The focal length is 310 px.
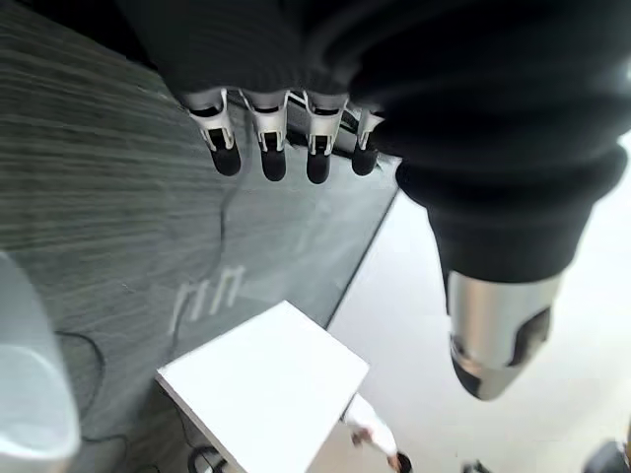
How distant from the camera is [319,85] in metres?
0.075

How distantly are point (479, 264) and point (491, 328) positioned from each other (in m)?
0.020

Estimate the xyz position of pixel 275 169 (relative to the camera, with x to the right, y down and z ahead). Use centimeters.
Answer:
(-3.0, -5.6, 20.7)

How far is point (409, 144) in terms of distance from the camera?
0.208ft

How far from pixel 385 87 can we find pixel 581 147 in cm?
3.5

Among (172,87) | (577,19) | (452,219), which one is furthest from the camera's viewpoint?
(172,87)

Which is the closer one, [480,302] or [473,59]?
[473,59]

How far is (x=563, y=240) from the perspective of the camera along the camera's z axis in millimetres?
59

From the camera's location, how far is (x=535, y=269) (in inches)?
2.46

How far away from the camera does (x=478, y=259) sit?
67 mm

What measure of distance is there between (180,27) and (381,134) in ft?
0.165

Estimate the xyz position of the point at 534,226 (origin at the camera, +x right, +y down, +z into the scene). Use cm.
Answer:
(4.0, -0.5, 5.7)

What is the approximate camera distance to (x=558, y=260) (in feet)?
0.202

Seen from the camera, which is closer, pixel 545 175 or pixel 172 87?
pixel 545 175

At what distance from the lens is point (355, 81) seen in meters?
0.065

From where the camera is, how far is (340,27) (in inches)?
2.15

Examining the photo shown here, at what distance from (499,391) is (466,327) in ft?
0.103

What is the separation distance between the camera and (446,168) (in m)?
0.060

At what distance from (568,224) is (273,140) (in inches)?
5.31

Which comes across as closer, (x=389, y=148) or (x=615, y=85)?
(x=615, y=85)

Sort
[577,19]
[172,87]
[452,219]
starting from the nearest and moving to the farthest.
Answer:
[577,19] → [452,219] → [172,87]

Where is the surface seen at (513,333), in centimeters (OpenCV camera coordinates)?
(4.7, 1.9, 7.4)
